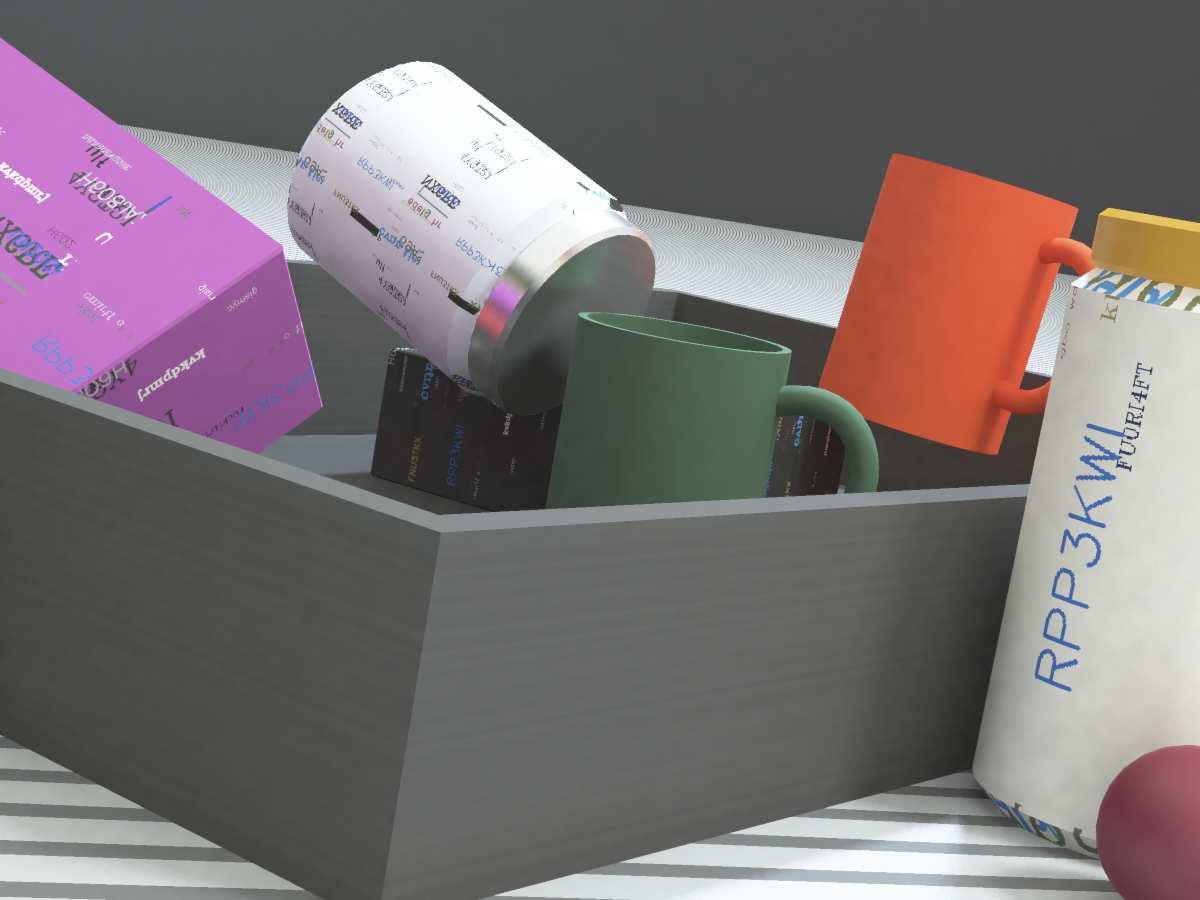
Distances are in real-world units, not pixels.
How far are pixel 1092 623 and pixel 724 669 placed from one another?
0.097 meters

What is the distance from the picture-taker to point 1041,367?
1.987 meters

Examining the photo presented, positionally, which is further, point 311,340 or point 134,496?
point 311,340

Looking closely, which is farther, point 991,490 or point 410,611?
point 991,490

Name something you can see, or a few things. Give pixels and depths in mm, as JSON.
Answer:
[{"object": "mug", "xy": [950, 304], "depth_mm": 845}]

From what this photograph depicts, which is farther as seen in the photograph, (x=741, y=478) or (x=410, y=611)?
(x=741, y=478)

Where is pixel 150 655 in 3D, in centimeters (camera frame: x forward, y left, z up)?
(43.6, 9.1, -4.2)

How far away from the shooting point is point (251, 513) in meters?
0.417

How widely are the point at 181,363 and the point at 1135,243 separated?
23.8cm

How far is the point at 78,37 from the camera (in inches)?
153.34

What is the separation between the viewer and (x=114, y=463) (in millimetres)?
442

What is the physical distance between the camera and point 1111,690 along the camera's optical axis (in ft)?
1.656

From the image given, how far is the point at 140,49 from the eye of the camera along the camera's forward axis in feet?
12.915

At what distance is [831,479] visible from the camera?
2.961 ft

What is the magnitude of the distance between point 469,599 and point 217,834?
7.6 cm

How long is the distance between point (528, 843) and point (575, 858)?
0.017 m

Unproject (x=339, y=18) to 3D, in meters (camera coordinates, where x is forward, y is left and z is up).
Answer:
(4.050, 0.490, 0.812)

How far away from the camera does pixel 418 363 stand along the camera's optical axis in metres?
0.820
